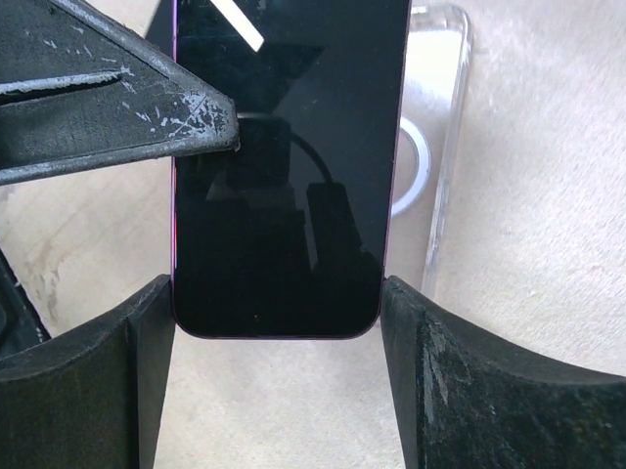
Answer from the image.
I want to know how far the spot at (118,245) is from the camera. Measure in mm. About 286 millimetres.
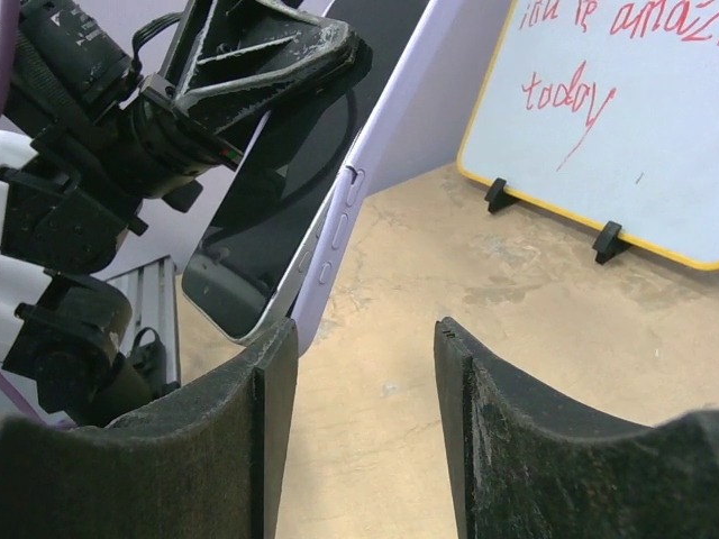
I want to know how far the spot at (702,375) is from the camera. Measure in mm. About 343 millimetres.
